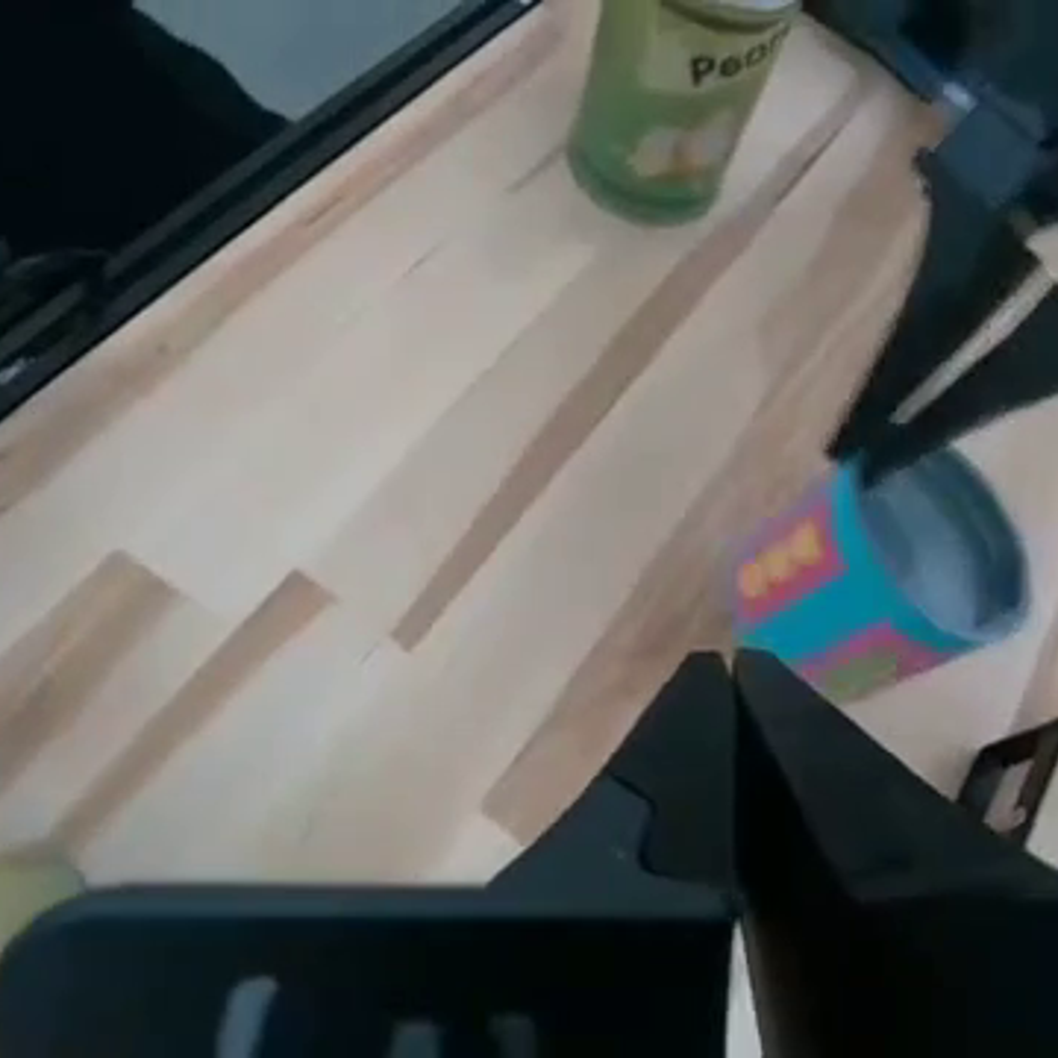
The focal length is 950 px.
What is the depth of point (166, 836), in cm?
25.1
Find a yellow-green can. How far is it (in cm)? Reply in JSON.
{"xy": [683, 48], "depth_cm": 31.1}
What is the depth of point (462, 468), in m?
0.318
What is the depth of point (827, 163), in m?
0.427
